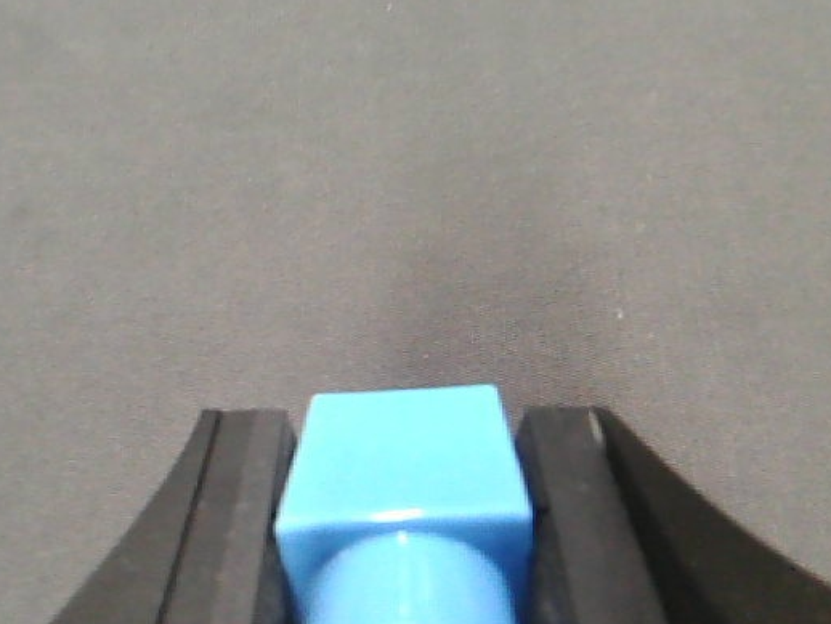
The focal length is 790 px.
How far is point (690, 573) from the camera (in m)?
0.07
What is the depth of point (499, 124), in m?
0.44
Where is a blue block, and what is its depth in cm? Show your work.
Location: (405, 520)
Edges: (276, 524), (531, 524)
Apparent span = 531 − 276 = 255 px
Real span ≈ 2.8 cm
Depth = focal length × real span ÷ apparent span = 790 × 2.8 ÷ 255 = 8.7 cm
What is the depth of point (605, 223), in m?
0.40
